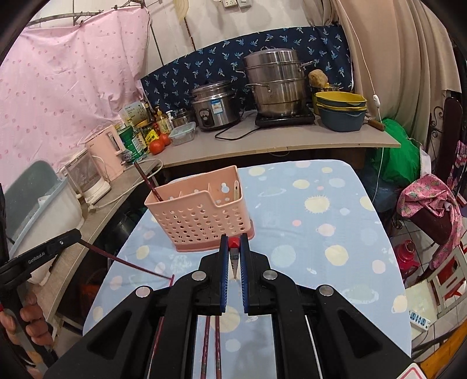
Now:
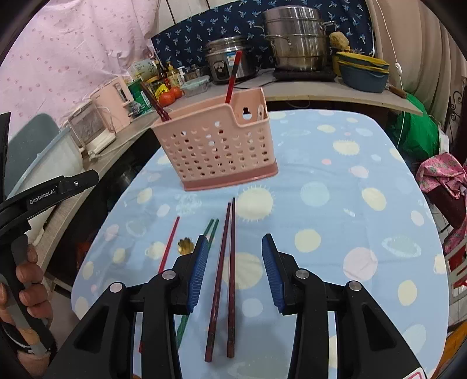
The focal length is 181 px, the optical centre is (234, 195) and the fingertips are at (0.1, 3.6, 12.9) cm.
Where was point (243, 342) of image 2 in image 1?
[227, 369]
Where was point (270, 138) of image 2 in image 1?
[245, 210]
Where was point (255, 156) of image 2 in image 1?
[233, 226]
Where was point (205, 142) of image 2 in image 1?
[191, 218]
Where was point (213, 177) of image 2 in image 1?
[200, 242]
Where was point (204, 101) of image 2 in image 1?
[188, 177]
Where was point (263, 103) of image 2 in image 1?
[238, 178]
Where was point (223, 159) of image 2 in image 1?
[207, 230]
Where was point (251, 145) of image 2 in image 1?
[229, 219]
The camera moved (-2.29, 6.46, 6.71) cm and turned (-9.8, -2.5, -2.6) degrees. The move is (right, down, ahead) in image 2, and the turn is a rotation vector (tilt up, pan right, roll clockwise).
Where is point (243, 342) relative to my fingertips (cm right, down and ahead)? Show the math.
Same point in image 1: (227, 369)
Lens distortion: too large to triangulate
Depth ≈ 15.2 cm
Right of the camera ≈ 0.9 cm
Down from the camera ≈ 16.2 cm
From the fingertips = (right, down, depth) − fingertips = (0.9, 16.2, 15.2) − (0.1, 3.6, 12.9) = (0.8, 12.6, 2.3) cm
Between the fingers? no
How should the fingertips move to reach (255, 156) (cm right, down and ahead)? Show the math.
Same point in image 1: (233, 226)
Lens distortion: small
With the camera's turn undone = (233, 226) rotated by (9.8, 2.5, 2.6) degrees = (240, 195)
Shift in y = 195 − 156 = 39 px
Pixels from centre = 195 − 195 = 0 px
Depth = (focal length × move down − pixels from centre × move ahead) ÷ shift = (181 × 6.46 − 0 × 6.71) ÷ 39 = (1169.26 − 0) ÷ 39 = 1169.26 ÷ 39 = 30.0 cm
Right of the camera ≈ 3.6 cm
Down from the camera ≈ -6.7 cm
From the fingertips = (right, down, depth) − fingertips = (3.6, -6.7, 30.0) − (0.1, 3.6, 12.9) = (3.5, -10.3, 17.1) cm
Between the fingers? no
